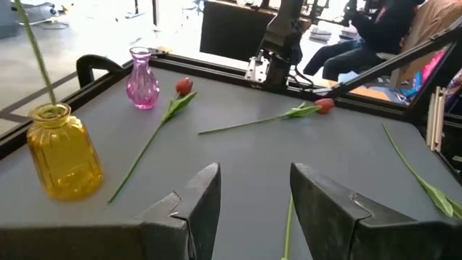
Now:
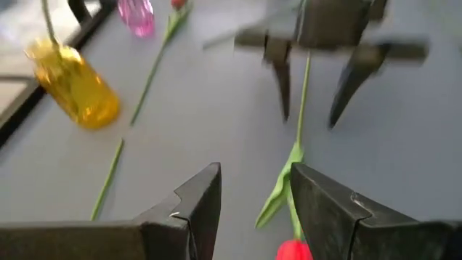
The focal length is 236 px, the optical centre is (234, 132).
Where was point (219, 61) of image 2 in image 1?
[213, 152]
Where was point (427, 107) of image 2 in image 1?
hidden
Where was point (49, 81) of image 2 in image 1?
[40, 143]
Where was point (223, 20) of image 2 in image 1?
[220, 114]
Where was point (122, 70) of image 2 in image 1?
[113, 140]
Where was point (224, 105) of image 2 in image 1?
hidden
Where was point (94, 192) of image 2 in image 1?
out of view
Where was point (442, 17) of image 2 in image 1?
[401, 153]
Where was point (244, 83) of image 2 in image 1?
[234, 179]
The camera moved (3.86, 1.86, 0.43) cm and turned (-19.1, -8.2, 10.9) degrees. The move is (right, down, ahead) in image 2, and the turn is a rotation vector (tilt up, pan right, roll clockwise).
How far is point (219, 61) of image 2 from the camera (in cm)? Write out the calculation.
Match in image 1: (213, 152)
Lens distortion: small
Corrected for the turn = (213, 152) rotated by (19.1, 8.2, -10.9) degrees = (243, 73)
Parallax in x = 243 - 219 = 24 px
Pixels from centre = 243 - 234 = 9 px
Depth = (focal length * move right - pixels from centre * move ahead) / parallax = (236 * 3.86 - 9 * 0.43) / 24 = (910.96 - 3.87) / 24 = 907.09 / 24 = 37.8 cm
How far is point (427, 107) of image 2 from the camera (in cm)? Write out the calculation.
Match in image 1: hidden, so can't triangulate
Depth by eye ≈ 29.4 cm
